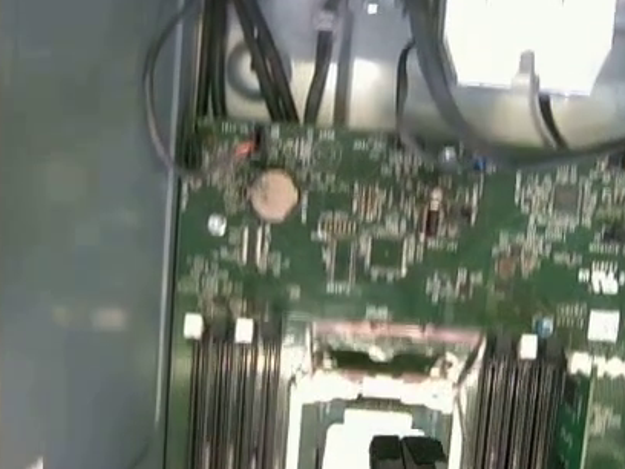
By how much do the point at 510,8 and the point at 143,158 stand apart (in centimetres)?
13.4

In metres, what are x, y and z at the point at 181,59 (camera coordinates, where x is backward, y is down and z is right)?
(-0.255, -0.072, -0.054)

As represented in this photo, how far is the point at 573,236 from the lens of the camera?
253 millimetres

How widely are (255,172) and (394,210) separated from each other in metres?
0.061

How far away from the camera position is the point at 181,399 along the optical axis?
0.271m

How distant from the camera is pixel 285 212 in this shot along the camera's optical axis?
0.255 meters

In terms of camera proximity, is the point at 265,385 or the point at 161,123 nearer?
the point at 161,123

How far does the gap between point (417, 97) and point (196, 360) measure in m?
0.150

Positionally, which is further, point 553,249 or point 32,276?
point 553,249

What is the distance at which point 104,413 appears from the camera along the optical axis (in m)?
0.208

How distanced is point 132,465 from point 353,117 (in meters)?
0.168

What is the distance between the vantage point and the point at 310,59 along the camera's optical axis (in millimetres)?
270

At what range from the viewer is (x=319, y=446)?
0.263 meters

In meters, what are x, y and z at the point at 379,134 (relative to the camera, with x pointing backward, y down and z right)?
(-0.256, -0.042, 0.028)

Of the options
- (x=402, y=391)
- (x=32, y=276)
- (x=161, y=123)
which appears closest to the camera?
(x=32, y=276)

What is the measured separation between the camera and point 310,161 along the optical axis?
258mm

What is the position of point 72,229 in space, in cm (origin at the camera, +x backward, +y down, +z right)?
(-17.0, -0.1, -6.4)

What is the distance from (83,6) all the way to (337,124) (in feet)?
0.414

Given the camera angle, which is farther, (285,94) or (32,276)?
(285,94)

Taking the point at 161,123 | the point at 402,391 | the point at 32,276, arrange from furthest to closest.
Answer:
the point at 402,391
the point at 161,123
the point at 32,276

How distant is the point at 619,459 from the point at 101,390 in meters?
0.219

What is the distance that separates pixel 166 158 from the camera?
0.229m

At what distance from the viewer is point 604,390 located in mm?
258
